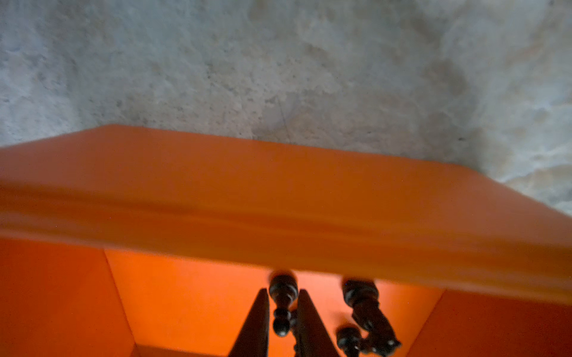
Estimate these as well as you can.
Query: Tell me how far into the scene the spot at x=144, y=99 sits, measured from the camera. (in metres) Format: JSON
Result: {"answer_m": 0.080}
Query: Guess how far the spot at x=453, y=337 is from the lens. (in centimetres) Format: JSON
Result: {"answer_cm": 9.7}
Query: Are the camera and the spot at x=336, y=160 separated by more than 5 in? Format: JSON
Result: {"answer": false}
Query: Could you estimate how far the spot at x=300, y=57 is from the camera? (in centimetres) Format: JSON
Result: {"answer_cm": 7.1}
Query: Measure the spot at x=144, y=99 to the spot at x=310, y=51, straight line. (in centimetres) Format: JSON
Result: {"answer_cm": 6.6}
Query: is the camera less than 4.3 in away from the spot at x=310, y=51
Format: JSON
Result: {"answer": true}
